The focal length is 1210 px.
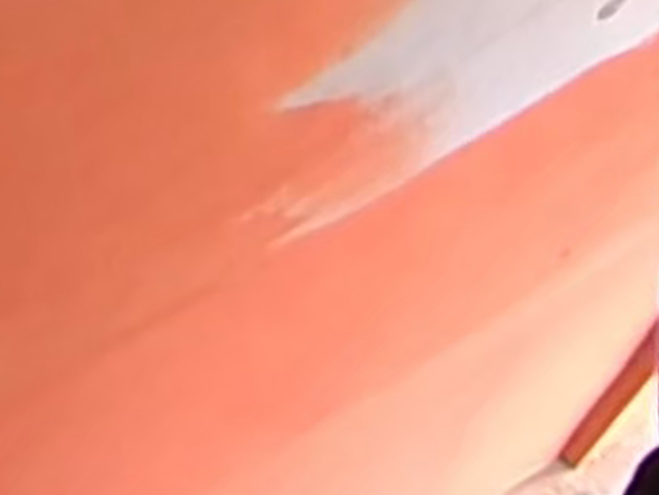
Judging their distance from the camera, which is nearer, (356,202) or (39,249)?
(39,249)

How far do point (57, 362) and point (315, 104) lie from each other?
0.264 m

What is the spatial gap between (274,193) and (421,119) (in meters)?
0.117

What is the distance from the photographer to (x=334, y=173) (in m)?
0.875

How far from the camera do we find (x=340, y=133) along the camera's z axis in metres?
0.841

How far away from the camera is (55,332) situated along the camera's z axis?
804mm

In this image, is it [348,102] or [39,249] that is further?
[348,102]

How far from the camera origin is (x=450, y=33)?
82.0cm

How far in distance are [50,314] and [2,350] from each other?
46mm

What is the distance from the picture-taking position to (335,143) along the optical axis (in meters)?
0.846

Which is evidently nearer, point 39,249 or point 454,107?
point 39,249

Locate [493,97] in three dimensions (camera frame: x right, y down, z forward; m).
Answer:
(0.117, -0.108, 0.932)

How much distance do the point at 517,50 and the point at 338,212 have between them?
16.8 centimetres

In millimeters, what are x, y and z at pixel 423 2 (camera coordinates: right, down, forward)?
(55, -148, 771)

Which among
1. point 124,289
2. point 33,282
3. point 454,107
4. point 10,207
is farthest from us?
point 454,107

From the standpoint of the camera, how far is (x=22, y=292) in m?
0.726

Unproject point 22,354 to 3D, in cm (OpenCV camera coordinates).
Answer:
(-20.8, 7.3, 81.0)

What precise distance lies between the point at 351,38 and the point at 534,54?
197mm

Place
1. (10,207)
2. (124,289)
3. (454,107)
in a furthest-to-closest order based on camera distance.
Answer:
(454,107) > (124,289) > (10,207)

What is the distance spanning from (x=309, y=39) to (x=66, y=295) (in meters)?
0.218

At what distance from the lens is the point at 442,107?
2.918 feet

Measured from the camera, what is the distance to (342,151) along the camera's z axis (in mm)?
858

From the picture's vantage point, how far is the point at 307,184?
86.5cm
